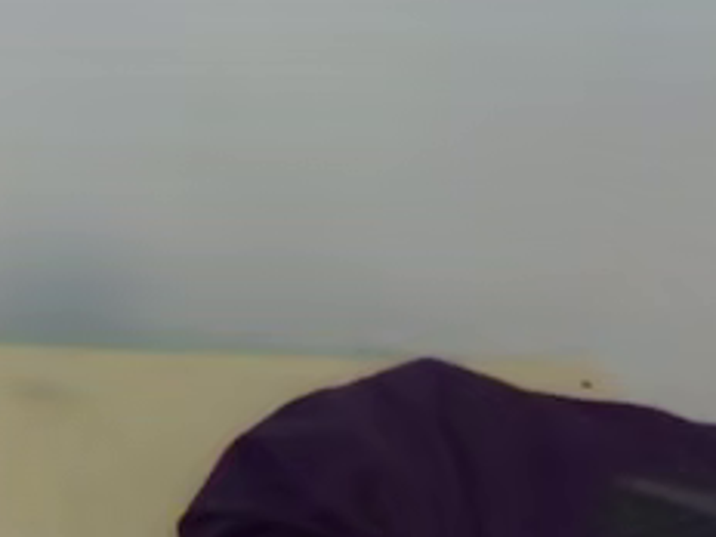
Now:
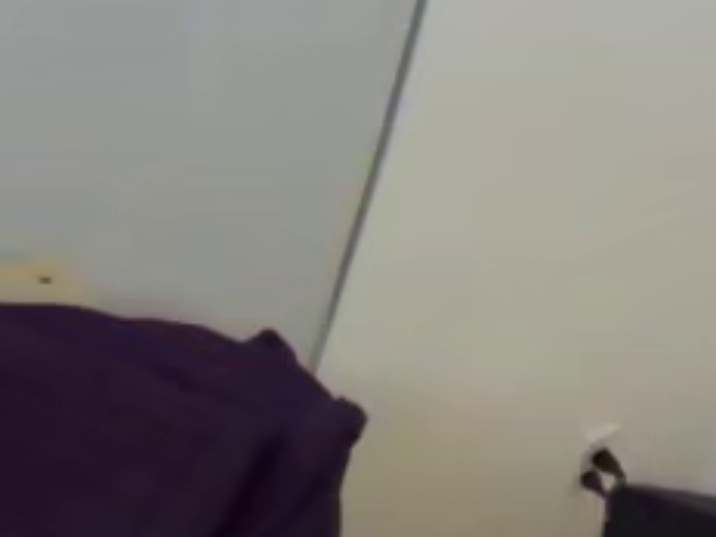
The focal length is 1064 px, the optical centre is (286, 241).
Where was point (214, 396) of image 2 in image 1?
out of view
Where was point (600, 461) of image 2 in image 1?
out of view
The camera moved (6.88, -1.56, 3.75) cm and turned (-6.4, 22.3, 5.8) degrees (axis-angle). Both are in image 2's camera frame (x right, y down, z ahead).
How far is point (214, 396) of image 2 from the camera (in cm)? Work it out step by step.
In image 1: out of view, so can't triangulate
Depth ≈ 39.8 cm
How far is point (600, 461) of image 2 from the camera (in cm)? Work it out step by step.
In image 1: out of view, so can't triangulate
Depth ≈ 134.3 cm
